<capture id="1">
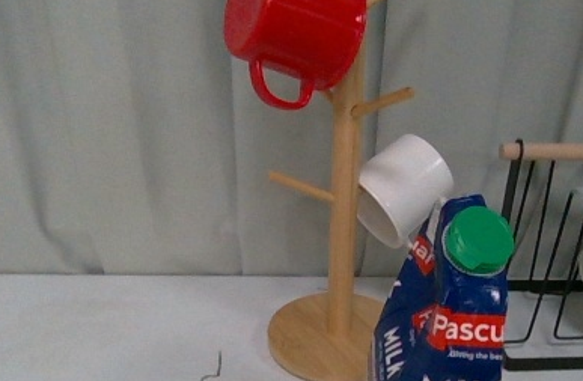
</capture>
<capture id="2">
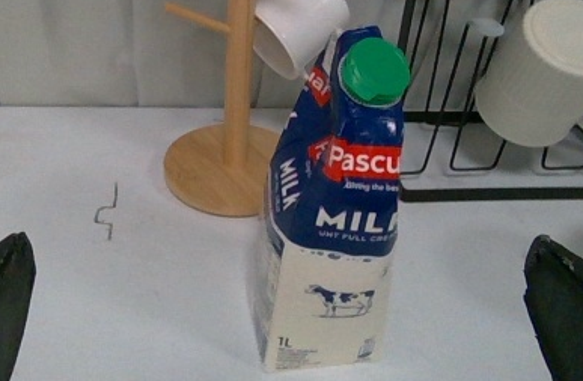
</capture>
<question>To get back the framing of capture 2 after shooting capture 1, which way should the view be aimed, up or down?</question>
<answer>down</answer>
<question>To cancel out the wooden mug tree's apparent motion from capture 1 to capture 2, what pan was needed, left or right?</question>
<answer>left</answer>
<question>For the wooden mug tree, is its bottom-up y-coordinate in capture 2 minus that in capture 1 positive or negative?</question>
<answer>positive</answer>
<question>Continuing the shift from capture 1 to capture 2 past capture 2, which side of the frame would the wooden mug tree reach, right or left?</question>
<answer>left</answer>
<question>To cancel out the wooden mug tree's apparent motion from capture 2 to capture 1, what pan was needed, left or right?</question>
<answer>right</answer>
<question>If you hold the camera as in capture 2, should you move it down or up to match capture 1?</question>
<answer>up</answer>
